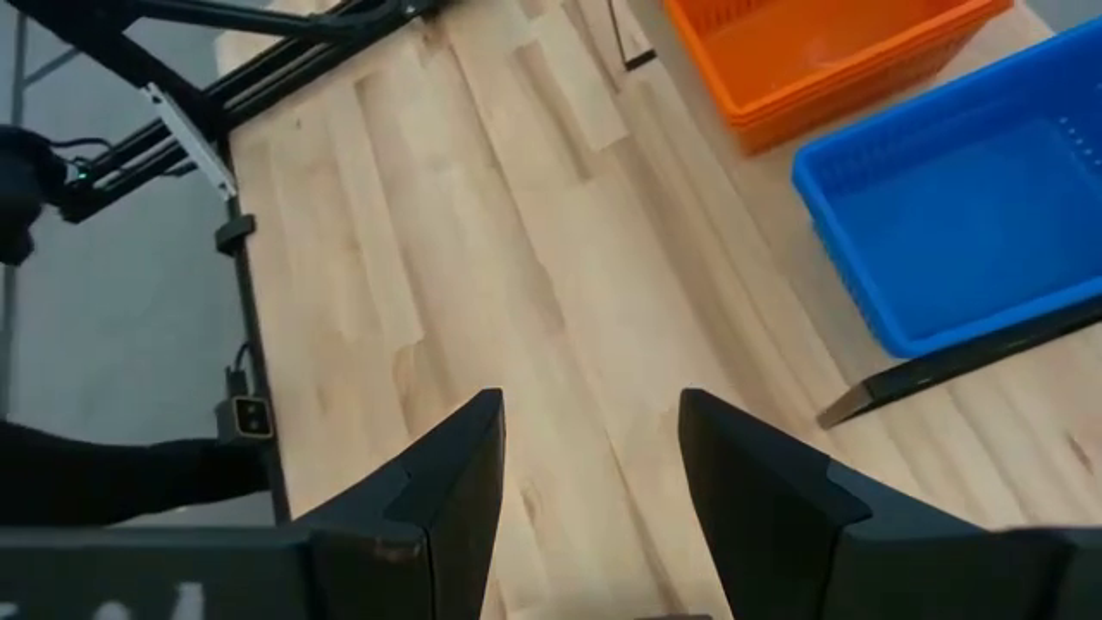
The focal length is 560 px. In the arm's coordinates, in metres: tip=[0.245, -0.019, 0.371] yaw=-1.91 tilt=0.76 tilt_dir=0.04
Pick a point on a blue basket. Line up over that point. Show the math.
Blue basket: at (951, 190)
Spot straight below the gripper: (719, 485)
Gap right in the picture ≈ 0.151 m
Gap up in the picture ≈ 0.152 m
Picture right, in the arm's axes = (cos(yaw), sin(yaw)) = (cos(-1.91), sin(-1.91)) = (-0.333, -0.943)
Picture up, in the arm's axes = (-sin(yaw), cos(yaw)) = (0.943, -0.333)
Move = gap right × picture right + gap up × picture up = 0.151 × (-0.333, -0.943) + 0.152 × (0.943, -0.333) = (0.093, -0.193) m
Target = tip + move = (0.245, -0.019) + (0.093, -0.193) = (0.338, -0.212) m
Length of the move = √(0.093² + (-0.193)²) = 0.214 m
Lined up before the move (within 0.02 m)? 0.214 ≥ 0.02, so no
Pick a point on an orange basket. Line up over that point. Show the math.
Orange basket: at (801, 59)
Spot straight below the gripper: (719, 485)
Gap right in the picture ≈ 0.085 m
Gap up in the picture ≈ 0.255 m
Picture right, in the arm's axes = (cos(yaw), sin(yaw)) = (cos(-1.91), sin(-1.91)) = (-0.333, -0.943)
Picture up, in the arm's axes = (-sin(yaw), cos(yaw)) = (0.943, -0.333)
Move = gap right × picture right + gap up × picture up = 0.085 × (-0.333, -0.943) + 0.255 × (0.943, -0.333) = (0.212, -0.165) m
Target = tip + move = (0.245, -0.019) + (0.212, -0.165) = (0.457, -0.184) m
Length of the move = √(0.212² + (-0.165)²) = 0.269 m
Lined up before the move (within 0.02 m)? 0.269 ≥ 0.02, so no
